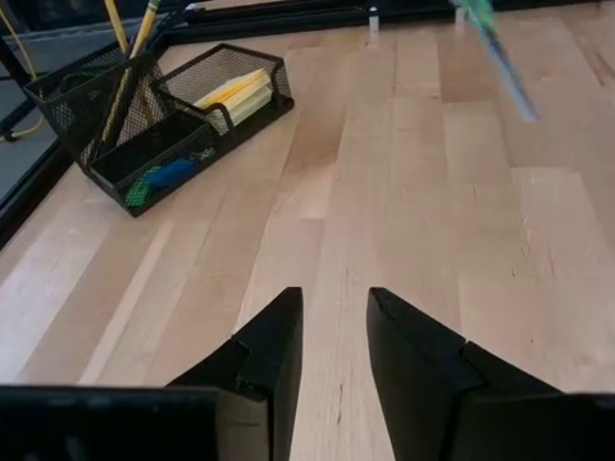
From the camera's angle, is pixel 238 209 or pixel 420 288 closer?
pixel 420 288

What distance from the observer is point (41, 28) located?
11.120 feet

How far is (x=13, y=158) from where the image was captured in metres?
2.134

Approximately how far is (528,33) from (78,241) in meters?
0.519

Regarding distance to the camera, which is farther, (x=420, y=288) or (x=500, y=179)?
(x=500, y=179)

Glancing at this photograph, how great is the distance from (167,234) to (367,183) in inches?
6.73

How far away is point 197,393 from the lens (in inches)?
1.35

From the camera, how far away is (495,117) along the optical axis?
1.246 ft

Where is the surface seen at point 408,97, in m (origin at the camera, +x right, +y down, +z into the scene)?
(0.102, -0.135, 0.424)

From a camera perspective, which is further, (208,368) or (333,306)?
(333,306)

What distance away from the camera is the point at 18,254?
1.158 feet

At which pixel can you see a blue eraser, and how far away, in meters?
[173, 169], 0.372 meters

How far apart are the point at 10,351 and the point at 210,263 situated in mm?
151

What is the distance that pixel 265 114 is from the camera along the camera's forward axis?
430mm

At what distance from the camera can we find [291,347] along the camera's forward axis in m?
0.075

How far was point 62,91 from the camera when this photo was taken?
1.171 ft

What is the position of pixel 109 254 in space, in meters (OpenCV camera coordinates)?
(-0.163, 0.019, 0.336)

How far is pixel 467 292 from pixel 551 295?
0.159ft
